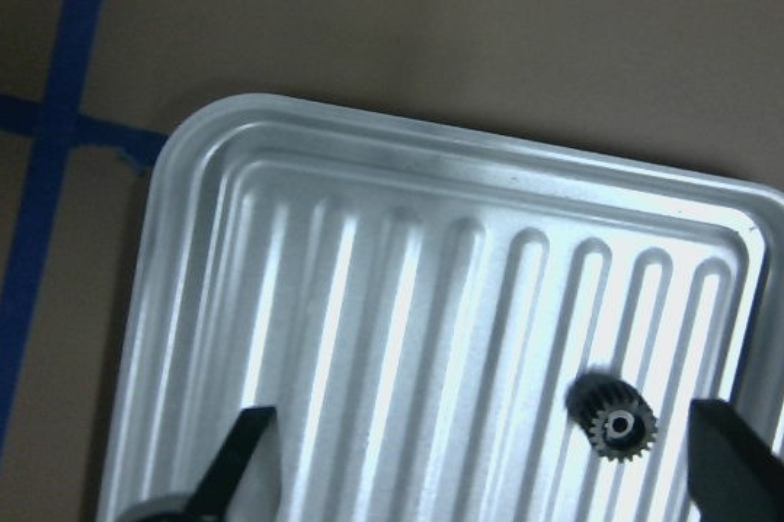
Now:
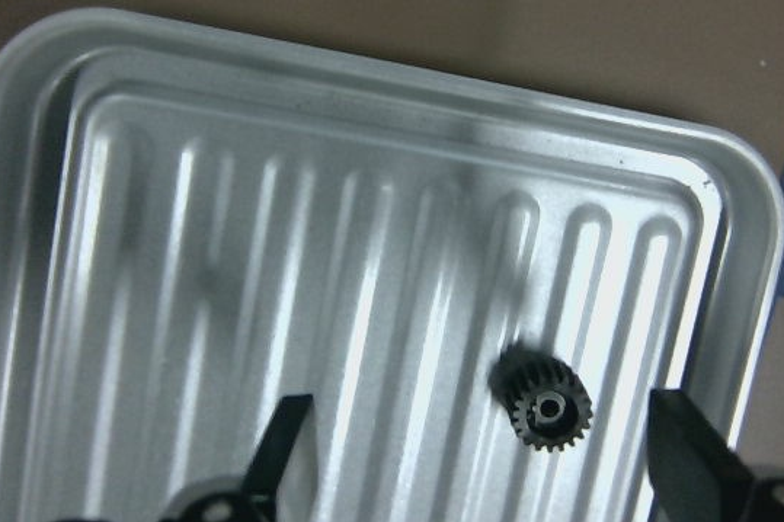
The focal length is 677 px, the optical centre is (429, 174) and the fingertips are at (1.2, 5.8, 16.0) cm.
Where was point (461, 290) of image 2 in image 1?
[544, 323]
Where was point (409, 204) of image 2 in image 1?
[500, 250]
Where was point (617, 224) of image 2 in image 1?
[677, 265]
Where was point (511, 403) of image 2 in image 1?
[587, 420]
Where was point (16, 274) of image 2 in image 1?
[172, 313]
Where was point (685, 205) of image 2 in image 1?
[734, 248]
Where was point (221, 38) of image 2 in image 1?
[355, 116]
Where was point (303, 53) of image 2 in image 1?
[420, 126]
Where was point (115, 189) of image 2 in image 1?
[257, 240]
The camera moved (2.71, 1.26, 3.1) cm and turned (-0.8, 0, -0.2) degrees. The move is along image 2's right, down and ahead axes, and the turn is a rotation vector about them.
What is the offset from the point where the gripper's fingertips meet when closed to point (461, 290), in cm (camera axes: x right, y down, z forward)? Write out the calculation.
Same point in image 1: (544, 323)
Lens distortion: small
Corrected for the turn = (544, 323) rotated by (0.8, 0, 0.2) degrees = (543, 314)
Disparity in x = 543 - 461 = 82 px
Pixels from centre = 543 - 429 = 114 px
Depth = (focal length * move right - pixels from centre * move ahead) / disparity = (677 * 2.71 - 114 * 3.1) / 82 = (1834.67 - 353.4) / 82 = 1481.27 / 82 = 18.1 cm
Right of the camera = (x - centre x) * depth / focal length = (461 - 429) * 18.1 / 677 = 0.9 cm
Down from the camera = (y - centre y) * depth / focal length = (290 - 174) * 18.1 / 677 = 3.1 cm
Offset = (right, down, depth) - fingertips = (0.9, 3.1, 18.1) - (1.2, 5.8, 16.0) = (-0.3, -2.7, 2.1) cm
Between the fingers? no
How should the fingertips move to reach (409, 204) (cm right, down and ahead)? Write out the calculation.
Same point in image 1: (500, 250)
Lens distortion: small
Corrected for the turn = (500, 250) rotated by (0.8, 0, 0.2) degrees = (500, 241)
Disparity in x = 500 - 409 = 91 px
Pixels from centre = 500 - 429 = 71 px
Depth = (focal length * move right - pixels from centre * move ahead) / disparity = (677 * 2.71 - 71 * 3.1) / 91 = (1834.67 - 220.1) / 91 = 1614.57 / 91 = 17.7 cm
Right of the camera = (x - centre x) * depth / focal length = (409 - 429) * 17.7 / 677 = -0.5 cm
Down from the camera = (y - centre y) * depth / focal length = (204 - 174) * 17.7 / 677 = 0.8 cm
Offset = (right, down, depth) - fingertips = (-0.5, 0.8, 17.7) - (1.2, 5.8, 16.0) = (-1.7, -5.0, 1.7) cm
Between the fingers? no
